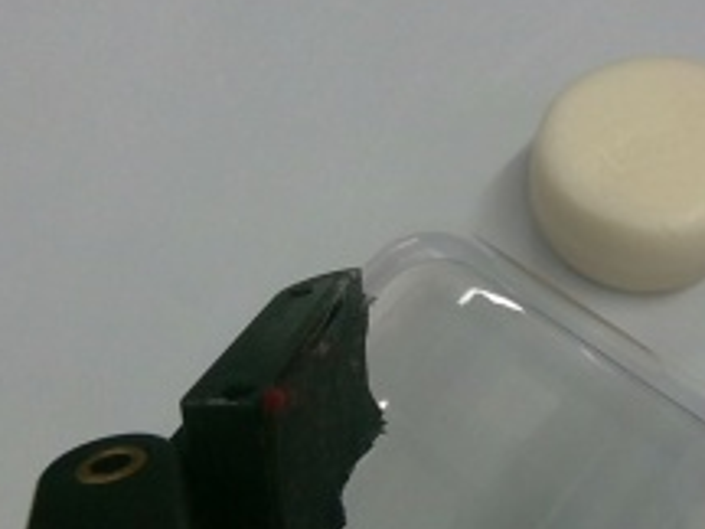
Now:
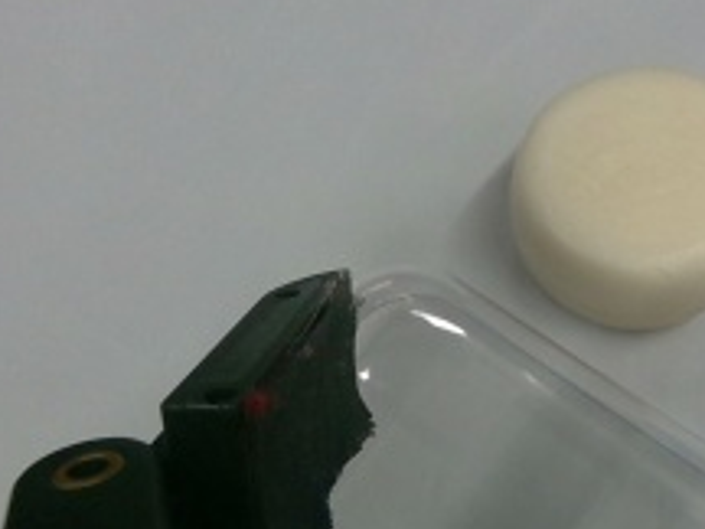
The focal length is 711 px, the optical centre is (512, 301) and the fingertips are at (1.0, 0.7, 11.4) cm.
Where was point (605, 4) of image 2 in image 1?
[623, 9]
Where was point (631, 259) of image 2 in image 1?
[639, 218]
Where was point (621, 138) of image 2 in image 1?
[632, 114]
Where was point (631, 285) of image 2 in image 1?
[640, 239]
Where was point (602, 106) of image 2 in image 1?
[616, 85]
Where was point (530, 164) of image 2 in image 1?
[549, 137]
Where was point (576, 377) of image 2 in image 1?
[588, 332]
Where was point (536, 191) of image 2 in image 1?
[554, 159]
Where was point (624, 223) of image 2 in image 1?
[633, 186]
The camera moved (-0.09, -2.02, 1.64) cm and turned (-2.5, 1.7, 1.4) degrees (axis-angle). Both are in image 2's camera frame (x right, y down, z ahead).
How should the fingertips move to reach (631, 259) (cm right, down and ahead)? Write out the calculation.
In image 1: (639, 218)
Lens distortion: small
Without the rotation = (639, 218) rotated by (2.5, -1.7, -1.4) degrees = (616, 184)
Disparity in y = 184 - 259 = -75 px
Pixels from centre = 184 - 301 = -117 px
Depth = (focal length * move down - pixels from centre * move ahead) / disparity = (711 * (-2.02) - (-117) * 1.64) / (-75) = (-1436.22 - (-191.88)) / (-75) = -1244.34 / (-75) = 16.6 cm
Right of the camera = (x - centre x) * depth / focal length = (631 - 512) * 16.6 / 711 = 2.8 cm
Down from the camera = (y - centre y) * depth / focal length = (259 - 301) * 16.6 / 711 = -1.0 cm
Offset = (right, down, depth) - fingertips = (2.8, -1.0, 16.6) - (1.0, 0.7, 11.4) = (1.8, -1.7, 5.2) cm
If I closed now, would that point be between the fingertips? no
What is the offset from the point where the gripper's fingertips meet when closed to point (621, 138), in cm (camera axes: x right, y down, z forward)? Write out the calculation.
In image 1: (632, 114)
Lens distortion: small
Without the rotation = (632, 114) rotated by (2.5, -1.7, -1.4) degrees = (607, 79)
Disparity in y = 79 - 138 = -59 px
Pixels from centre = 79 - 301 = -222 px
Depth = (focal length * move down - pixels from centre * move ahead) / disparity = (711 * (-2.02) - (-222) * 1.64) / (-59) = (-1436.22 - (-364.08)) / (-59) = -1072.14 / (-59) = 18.2 cm
Right of the camera = (x - centre x) * depth / focal length = (621 - 512) * 18.2 / 711 = 2.8 cm
Down from the camera = (y - centre y) * depth / focal length = (138 - 301) * 18.2 / 711 = -4.2 cm
Offset = (right, down, depth) - fingertips = (2.8, -4.2, 18.2) - (1.0, 0.7, 11.4) = (1.8, -4.9, 6.8) cm
If I closed now, would that point be between the fingertips? no
